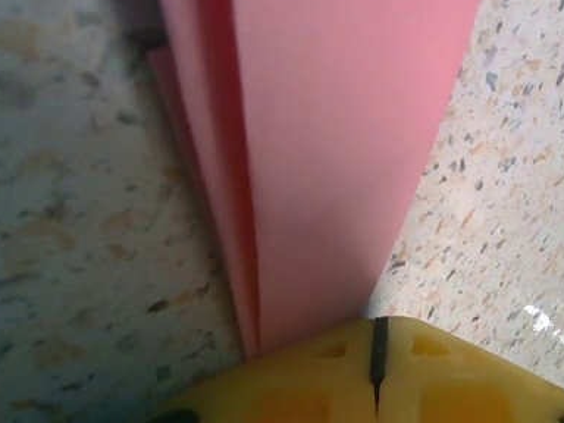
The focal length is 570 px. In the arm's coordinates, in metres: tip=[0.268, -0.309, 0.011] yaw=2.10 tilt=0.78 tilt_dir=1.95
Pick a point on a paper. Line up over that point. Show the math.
Paper: pixel (340, 53)
Going straight down, the gripper lands at: (363, 338)
Error right in the picture ~ -0.007 m
Error up in the picture ~ 0.056 m
Picture right, in the arm's axes = (cos(yaw), sin(yaw)) = (cos(2.10), sin(2.10)) = (-0.505, 0.863)
Picture up, in the arm's axes = (-sin(yaw), cos(yaw)) = (-0.863, -0.505)
Move = error right * picture right + error up * picture up = -0.007 * (-0.505, 0.863) + 0.056 * (-0.863, -0.505) = (-0.045, -0.034) m
New position = tip + move = (0.268, -0.309) + (-0.045, -0.034) = (0.223, -0.343) m
Distance to move = sqrt((-0.045)**2 + (-0.034)**2) = 0.056 m
Lined up to begin with (within 0.02 m)? 0.056 >= 0.02, so no
